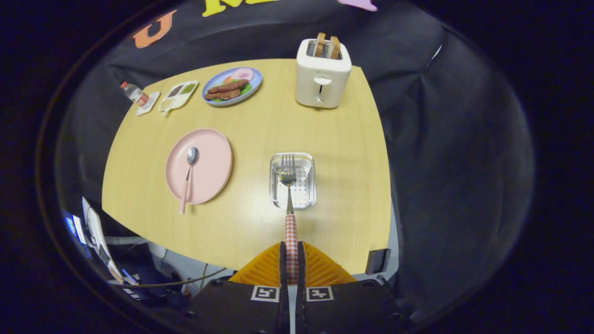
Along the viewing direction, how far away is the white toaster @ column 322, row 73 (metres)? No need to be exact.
approx. 0.30 m
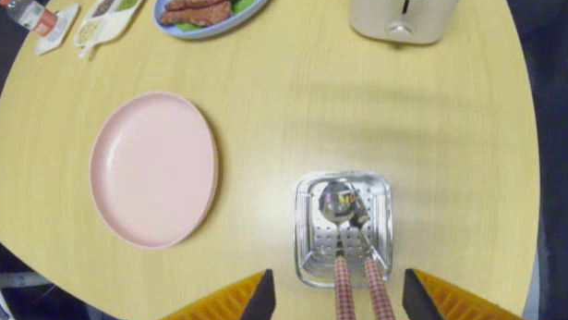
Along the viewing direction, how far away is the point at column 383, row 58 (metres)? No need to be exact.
approx. 0.34 m
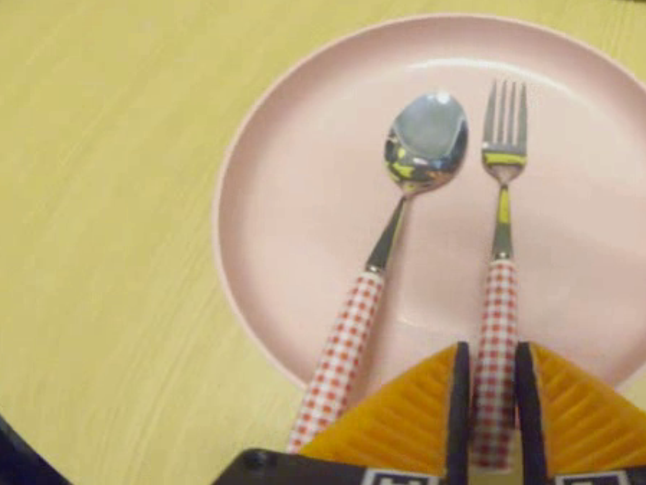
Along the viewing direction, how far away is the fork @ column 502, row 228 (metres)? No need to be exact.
approx. 0.17 m
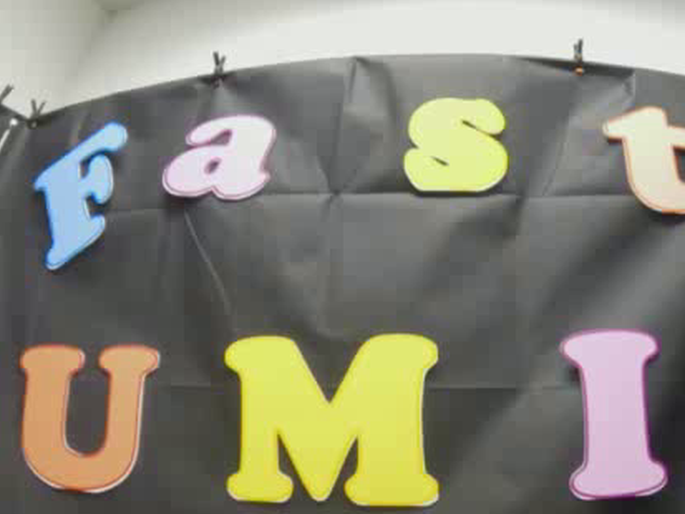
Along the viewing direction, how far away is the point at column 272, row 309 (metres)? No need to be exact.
approx. 0.88 m
